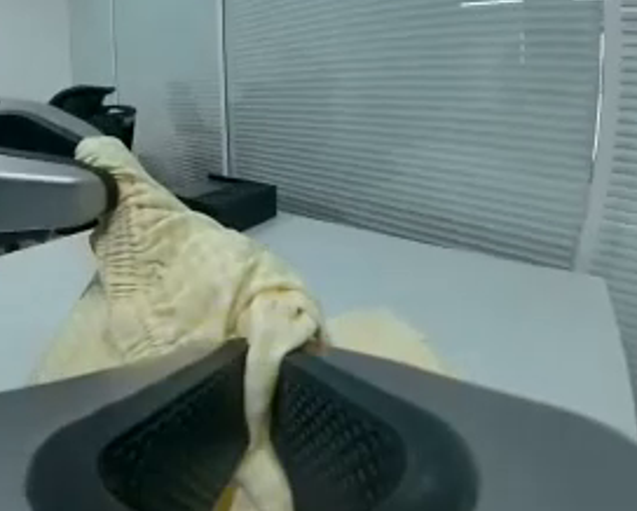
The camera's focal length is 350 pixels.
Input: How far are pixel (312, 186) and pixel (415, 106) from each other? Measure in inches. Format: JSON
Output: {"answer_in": 15}
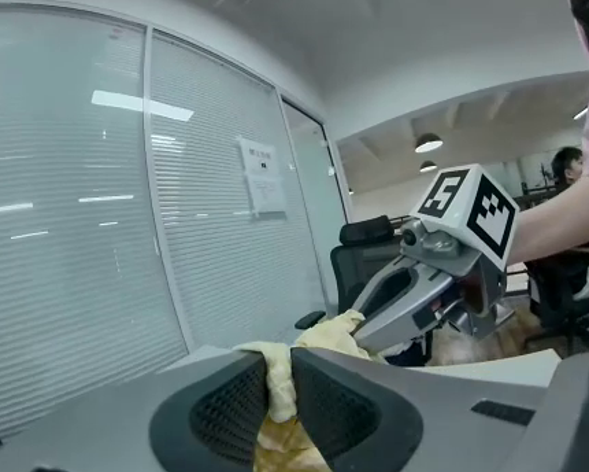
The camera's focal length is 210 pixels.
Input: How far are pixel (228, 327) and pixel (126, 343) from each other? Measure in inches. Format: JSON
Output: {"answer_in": 16}
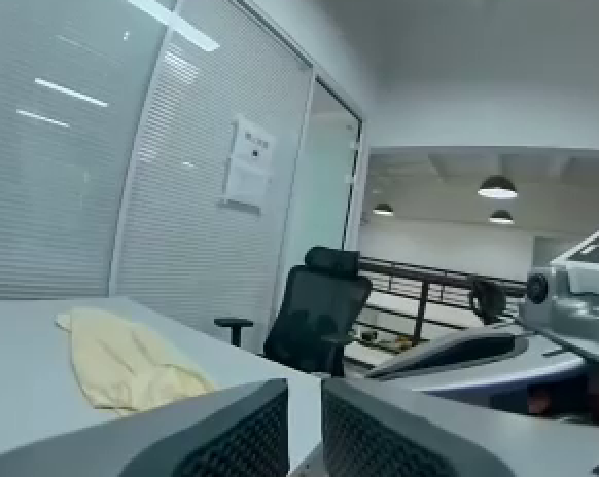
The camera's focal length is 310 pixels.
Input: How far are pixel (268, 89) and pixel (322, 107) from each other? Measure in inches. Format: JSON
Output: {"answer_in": 25}
